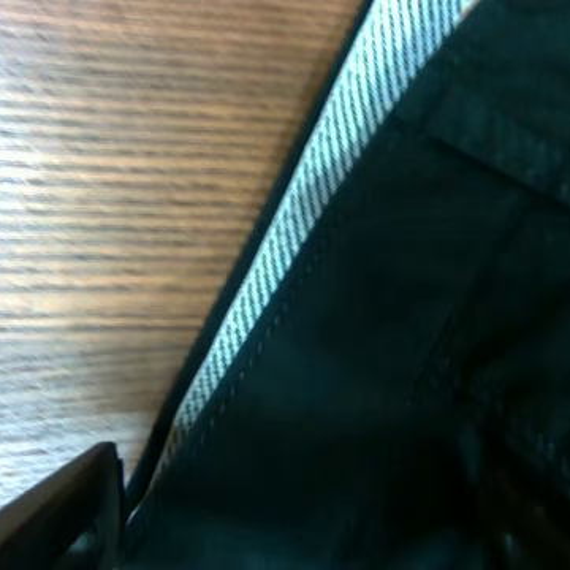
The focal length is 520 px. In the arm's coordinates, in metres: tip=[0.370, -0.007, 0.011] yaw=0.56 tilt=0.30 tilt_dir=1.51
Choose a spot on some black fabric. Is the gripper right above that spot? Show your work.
Black fabric: at (540, 307)
Where the gripper would land: (286, 428)
Error right in the picture ≈ 0.059 m
Error up in the picture ≈ 0.023 m
Picture right, in the arm's axes = (cos(yaw), sin(yaw)) = (cos(0.56), sin(0.56)) = (0.847, 0.531)
Picture up, in the arm's axes = (-sin(yaw), cos(yaw)) = (-0.531, 0.847)
Move = error right × picture right + error up × picture up = 0.059 × (0.847, 0.531) + 0.023 × (-0.531, 0.847) = (0.038, 0.051) m
New position = tip + move = (0.370, -0.007) + (0.038, 0.051) = (0.408, 0.044) m
Distance to move = √(0.038² + 0.051²) = 0.064 m
Lined up (within 0.02 m)? 0.064 ≥ 0.02, so no
